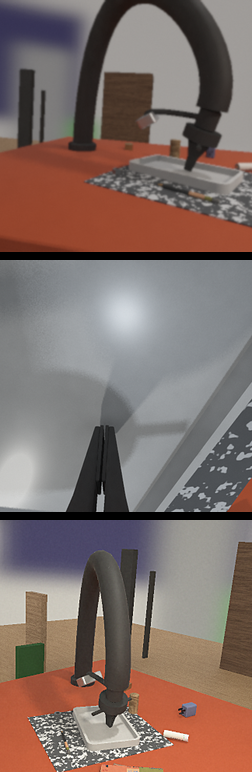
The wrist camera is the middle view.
1. Estimate how far from the lens the tray at 110,368 is. I need it in centimetres. Just the number.
11.1
2. From where the camera stands, is point 201,391 or point 116,289 closer?
point 116,289
3. Give me the range from the camera to point 212,280. I need it in centimetres. Just the number.
9.6
4. Point 240,303 — depth in centimetres? Just the number.
10.3
5. Quick one: depth of point 154,335 in centimetres? Just the number.
10.5
6. Determine the distance from the tray at 110,368 to point 200,331. I need it in centimetres. Just the number.
4.4
7. How far is point 200,331 from me, looking through this camera in centimetres? Just the number.
10.7
